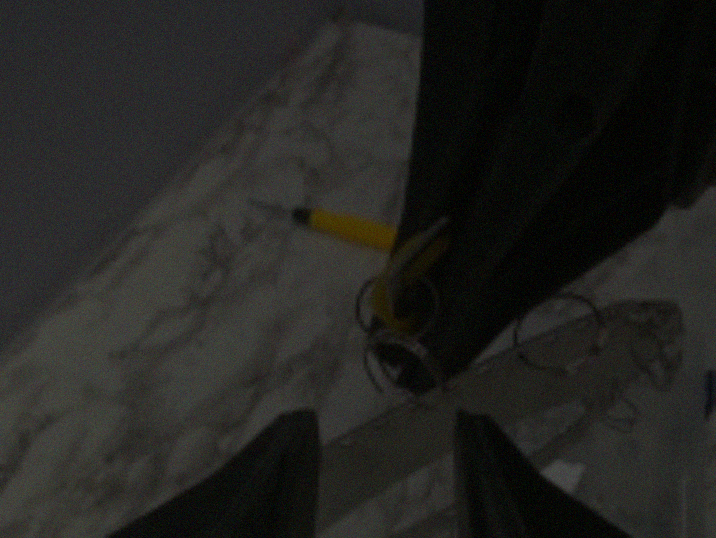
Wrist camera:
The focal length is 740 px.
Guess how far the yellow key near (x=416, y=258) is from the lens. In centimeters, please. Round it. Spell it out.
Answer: Sixteen centimetres
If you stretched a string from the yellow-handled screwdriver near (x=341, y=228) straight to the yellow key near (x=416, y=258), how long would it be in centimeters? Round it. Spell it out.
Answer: Forty-seven centimetres
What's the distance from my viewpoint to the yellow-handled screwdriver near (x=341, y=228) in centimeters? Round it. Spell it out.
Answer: Sixty-three centimetres
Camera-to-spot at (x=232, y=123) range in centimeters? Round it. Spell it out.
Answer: Seventy-six centimetres
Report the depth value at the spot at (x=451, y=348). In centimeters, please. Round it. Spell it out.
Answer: Seventeen centimetres
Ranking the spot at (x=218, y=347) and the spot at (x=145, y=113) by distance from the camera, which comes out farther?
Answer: The spot at (x=145, y=113)
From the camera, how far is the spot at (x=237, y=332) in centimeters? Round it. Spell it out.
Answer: Sixty centimetres
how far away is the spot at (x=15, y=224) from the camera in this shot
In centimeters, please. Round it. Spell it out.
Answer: Sixty centimetres
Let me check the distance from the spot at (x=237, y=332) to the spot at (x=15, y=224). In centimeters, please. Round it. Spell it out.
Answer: Nineteen centimetres
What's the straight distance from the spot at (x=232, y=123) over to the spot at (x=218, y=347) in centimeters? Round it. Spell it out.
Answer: Twenty-seven centimetres
